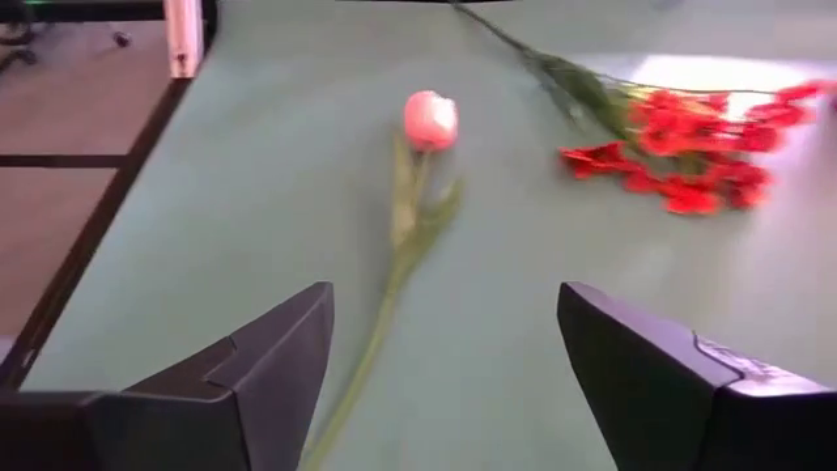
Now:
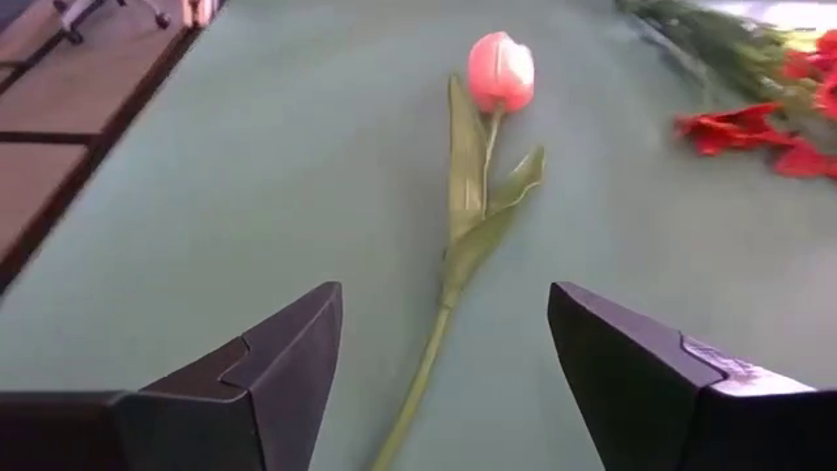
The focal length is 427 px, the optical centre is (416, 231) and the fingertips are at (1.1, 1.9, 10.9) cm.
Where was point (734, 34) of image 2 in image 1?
[596, 88]
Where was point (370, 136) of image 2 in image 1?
[330, 171]
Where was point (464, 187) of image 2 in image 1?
[402, 210]
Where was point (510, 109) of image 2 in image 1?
[437, 149]
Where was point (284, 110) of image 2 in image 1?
[265, 150]
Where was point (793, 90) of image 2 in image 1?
[635, 131]
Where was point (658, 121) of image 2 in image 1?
[546, 153]
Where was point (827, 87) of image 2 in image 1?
[652, 131]
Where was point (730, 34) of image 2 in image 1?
[594, 88]
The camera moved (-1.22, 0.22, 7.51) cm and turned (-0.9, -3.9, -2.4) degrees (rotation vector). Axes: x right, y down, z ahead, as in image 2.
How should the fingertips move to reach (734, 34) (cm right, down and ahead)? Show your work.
Match in image 1: (596, 88)
Lens distortion: small
Corrected for the turn = (596, 88) rotated by (0.9, 3.9, 2.4) degrees = (639, 84)
Shift in x = 639 - 734 = -95 px
Pixels from centre = 639 - 416 = 223 px
Depth = (focal length × move right - pixels from centre × move ahead) / shift = (427 × (-1.22) - 223 × 7.51) / (-95) = (-520.94 - 1674.73) / (-95) = -2195.67 / (-95) = 23.1 cm
Right of the camera ≈ 17.5 cm
Down from the camera ≈ -10.8 cm
From the fingertips = (right, down, depth) - fingertips = (17.5, -10.8, 23.1) - (1.1, 1.9, 10.9) = (16.4, -12.7, 12.2) cm
Between the fingers? no
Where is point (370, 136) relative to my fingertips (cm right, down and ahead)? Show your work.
Match in image 1: (330, 171)
Lens distortion: small
Corrected for the turn = (330, 171) rotated by (0.9, 3.9, 2.4) degrees = (362, 162)
Shift in y = 162 - 136 = 26 px
Pixels from centre = 162 - 231 = -69 px
Depth = (focal length × move down - pixels from centre × move ahead) / shift = (427 × 0.22 - (-69) × 7.51) / 26 = (93.94 - (-518.19)) / 26 = 612.13 / 26 = 23.5 cm
Right of the camera = (x - centre x) × depth / focal length = (370 - 416) × 23.5 / 427 = -2.5 cm
Down from the camera = (y - centre y) × depth / focal length = (136 - 231) × 23.5 / 427 = -5.2 cm
From the fingertips = (right, down, depth) - fingertips = (-2.5, -5.2, 23.5) - (1.1, 1.9, 10.9) = (-3.6, -7.1, 12.6) cm
Between the fingers? no
